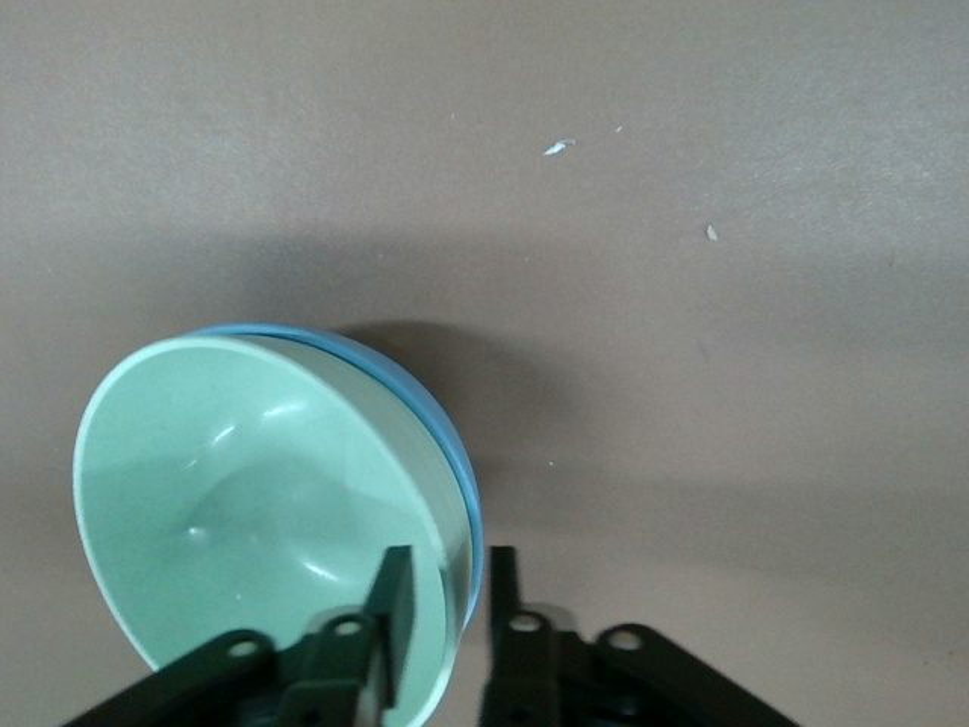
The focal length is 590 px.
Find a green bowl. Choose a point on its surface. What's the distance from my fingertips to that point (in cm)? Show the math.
Where the fingertips would meet: pixel (449, 579), depth ≈ 16.4 cm
Green bowl: pixel (250, 473), depth ≈ 21.9 cm
Forward = object depth - fingertip depth = 21.9 - 16.4 = 5.5 cm
Right of the fingertips ≈ -7.8 cm
Down from the fingertips ≈ -1.9 cm
Distance = √(forward² + right² + down²) = √(5.5² + (-7.8)² + (-1.9)²) = 9.7 cm
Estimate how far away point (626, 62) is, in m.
0.180
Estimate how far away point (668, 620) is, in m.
0.221
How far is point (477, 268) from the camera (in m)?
0.202
